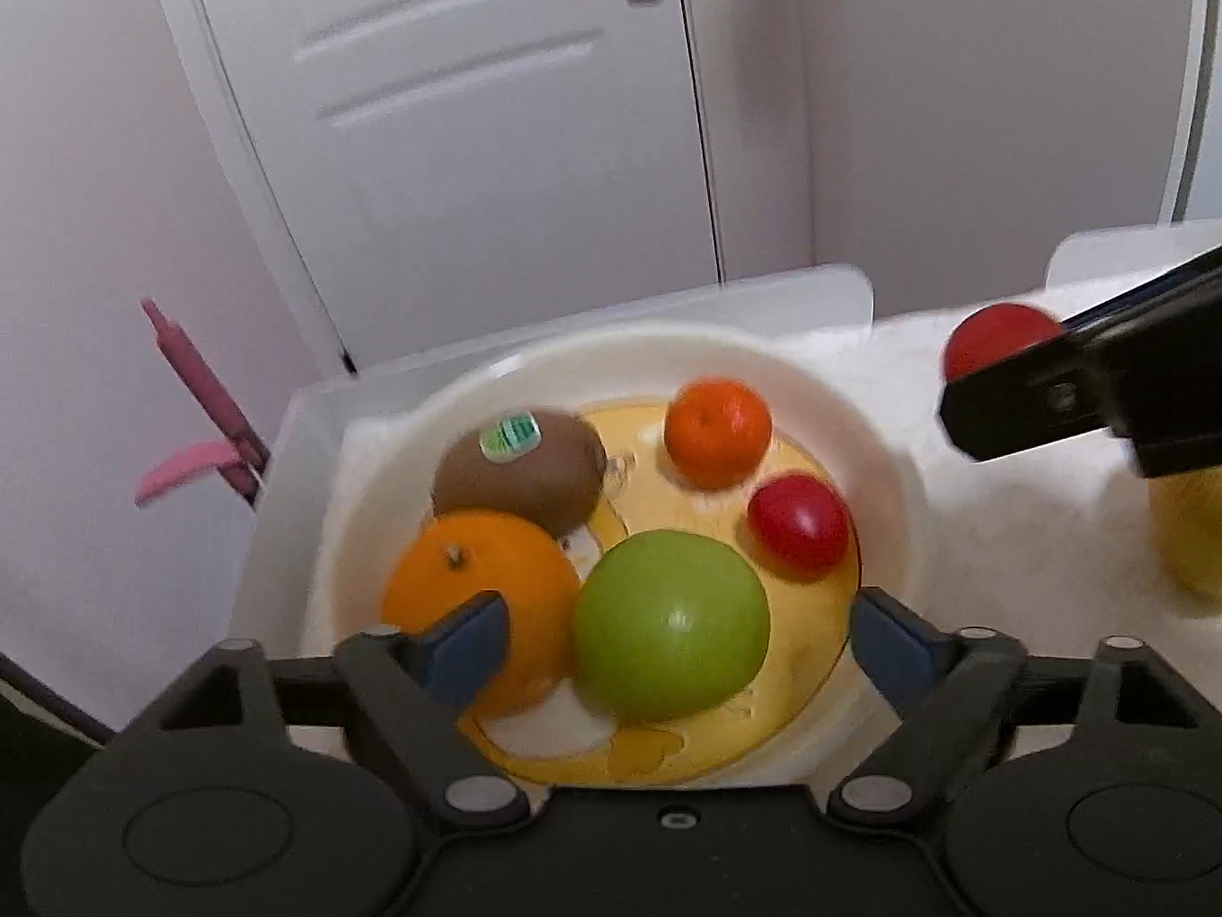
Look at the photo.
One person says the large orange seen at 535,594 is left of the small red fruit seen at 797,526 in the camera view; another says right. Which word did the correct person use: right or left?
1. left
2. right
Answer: 1.
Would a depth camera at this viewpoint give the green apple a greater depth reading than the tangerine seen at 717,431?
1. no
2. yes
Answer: 1.
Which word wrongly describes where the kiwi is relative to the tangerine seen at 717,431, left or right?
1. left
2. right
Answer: 2.
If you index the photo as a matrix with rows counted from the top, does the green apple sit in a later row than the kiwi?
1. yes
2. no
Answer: 1.
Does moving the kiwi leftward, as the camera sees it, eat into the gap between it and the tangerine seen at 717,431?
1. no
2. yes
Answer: 1.
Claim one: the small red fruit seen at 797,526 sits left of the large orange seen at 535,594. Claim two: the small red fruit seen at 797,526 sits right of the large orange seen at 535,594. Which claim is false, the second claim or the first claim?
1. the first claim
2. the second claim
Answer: 1.
